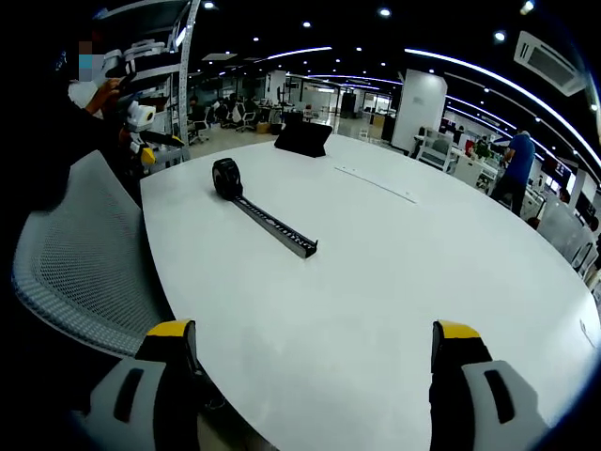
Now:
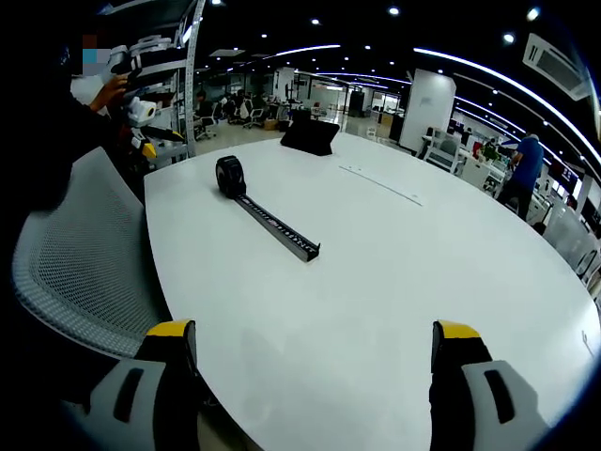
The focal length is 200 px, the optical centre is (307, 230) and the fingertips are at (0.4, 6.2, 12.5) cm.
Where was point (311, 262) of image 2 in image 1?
[309, 259]
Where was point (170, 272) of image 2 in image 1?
[170, 273]
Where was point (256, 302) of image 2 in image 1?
[258, 298]
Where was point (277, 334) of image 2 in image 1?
[277, 334]
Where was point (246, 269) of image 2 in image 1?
[246, 267]
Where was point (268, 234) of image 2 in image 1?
[266, 233]
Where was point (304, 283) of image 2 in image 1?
[303, 281]
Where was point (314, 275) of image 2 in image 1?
[312, 273]
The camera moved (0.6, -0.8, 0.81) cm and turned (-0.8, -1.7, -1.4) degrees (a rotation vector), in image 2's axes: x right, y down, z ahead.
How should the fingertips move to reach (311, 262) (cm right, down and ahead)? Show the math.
In image 1: (309, 259)
Lens distortion: small
Corrected for the turn = (309, 259) rotated by (0.8, 1.7, 1.4) degrees = (314, 256)
Shift in y = 256 - 262 = -6 px, too small to triangulate
Estimated depth ≈ 30.0 cm
Right of the camera = (x - centre x) × depth / focal length = (311 - 307) × 30.0 / 200 = 0.6 cm
Down from the camera = (y - centre y) × depth / focal length = (262 - 230) × 30.0 / 200 = 4.8 cm
Offset = (right, down, depth) - fingertips = (0.6, 4.8, 30.0) - (0.4, 6.2, 12.5) = (0.2, -1.4, 17.5) cm
Between the fingers? no
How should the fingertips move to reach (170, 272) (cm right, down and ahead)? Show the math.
In image 1: (170, 273)
Lens distortion: too large to triangulate
Estimated depth ≈ 25.1 cm
Right of the camera ≈ -21.2 cm
Down from the camera ≈ 6.5 cm
Offset = (right, down, depth) - fingertips = (-21.2, 6.5, 25.1) - (0.4, 6.2, 12.5) = (-21.6, 0.3, 12.6) cm
Between the fingers? no
